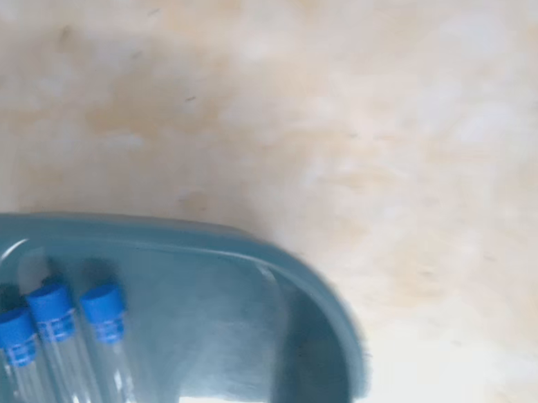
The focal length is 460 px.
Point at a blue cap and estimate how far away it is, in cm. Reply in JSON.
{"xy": [13, 325], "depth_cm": 18.8}
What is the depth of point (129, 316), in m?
0.196
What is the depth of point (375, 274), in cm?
19.8
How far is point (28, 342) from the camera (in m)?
0.193
